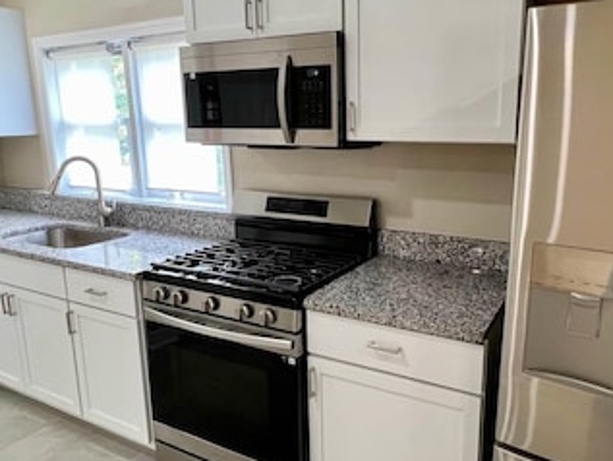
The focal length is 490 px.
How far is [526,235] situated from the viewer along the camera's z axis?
1.13m

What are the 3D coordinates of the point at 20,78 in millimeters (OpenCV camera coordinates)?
(-1840, -996, 3389)

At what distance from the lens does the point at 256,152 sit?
8.29ft

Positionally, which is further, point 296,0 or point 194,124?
point 194,124

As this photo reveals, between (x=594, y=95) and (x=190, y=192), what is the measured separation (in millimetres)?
2316

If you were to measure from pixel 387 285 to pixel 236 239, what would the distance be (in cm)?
100

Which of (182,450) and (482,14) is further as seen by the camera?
(182,450)

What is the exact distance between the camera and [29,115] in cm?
345

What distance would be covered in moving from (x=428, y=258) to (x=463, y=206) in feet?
0.89

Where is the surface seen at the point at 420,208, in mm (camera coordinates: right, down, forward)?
(502, -98, 2082)

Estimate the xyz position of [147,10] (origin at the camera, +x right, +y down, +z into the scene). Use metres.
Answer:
(-0.85, -1.20, 2.76)

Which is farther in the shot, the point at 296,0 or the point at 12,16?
the point at 12,16

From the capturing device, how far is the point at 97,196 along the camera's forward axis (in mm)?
3223

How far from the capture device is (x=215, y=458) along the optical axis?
2070 millimetres

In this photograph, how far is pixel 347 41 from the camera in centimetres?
178

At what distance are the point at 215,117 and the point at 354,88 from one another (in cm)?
66

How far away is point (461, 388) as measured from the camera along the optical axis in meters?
1.45

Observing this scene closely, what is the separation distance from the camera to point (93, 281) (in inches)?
90.5

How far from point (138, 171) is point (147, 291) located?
1208mm

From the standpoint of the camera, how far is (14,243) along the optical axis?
9.05 ft

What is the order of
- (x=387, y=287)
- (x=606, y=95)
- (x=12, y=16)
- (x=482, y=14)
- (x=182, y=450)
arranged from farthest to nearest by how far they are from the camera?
(x=12, y=16) → (x=182, y=450) → (x=387, y=287) → (x=482, y=14) → (x=606, y=95)

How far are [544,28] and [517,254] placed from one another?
520 millimetres

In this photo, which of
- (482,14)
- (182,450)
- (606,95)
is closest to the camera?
(606,95)
